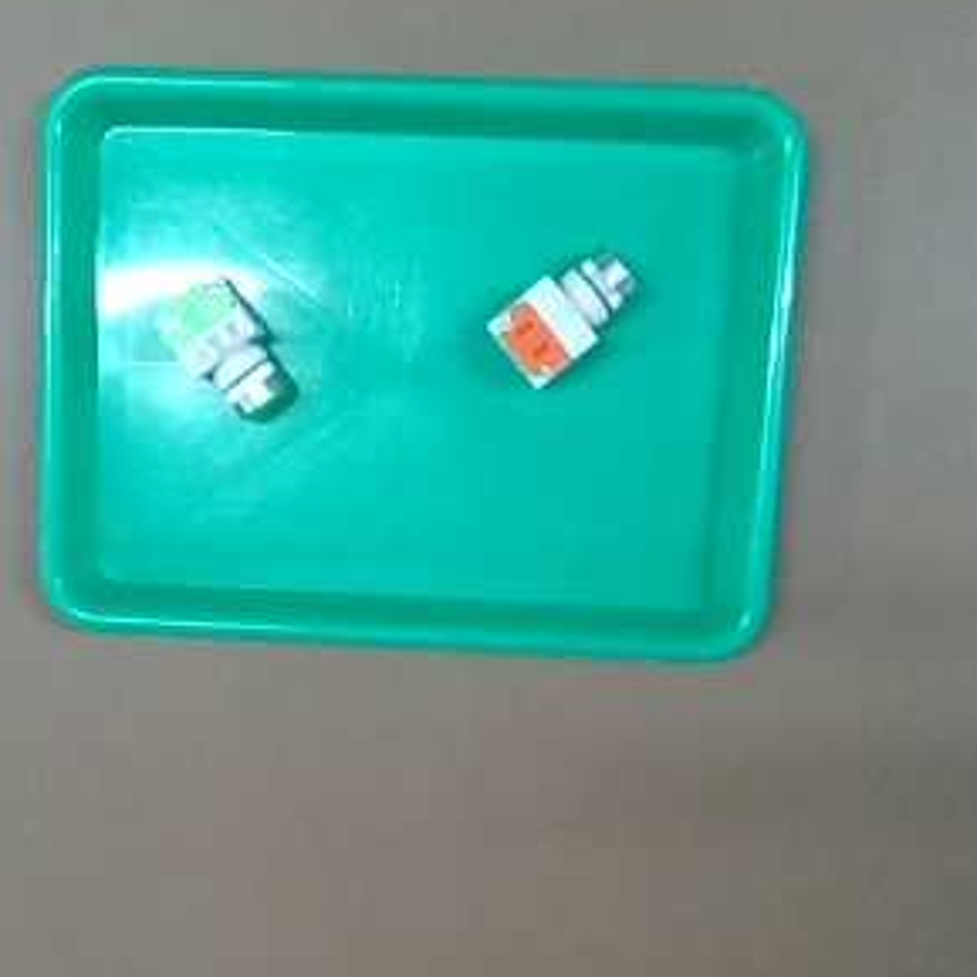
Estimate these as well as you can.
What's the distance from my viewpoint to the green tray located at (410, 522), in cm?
From the viewpoint of this photo, the green tray located at (410, 522) is 62.3 cm away.

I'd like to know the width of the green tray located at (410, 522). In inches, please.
The real-world width of the green tray located at (410, 522) is close to 13.3 in.

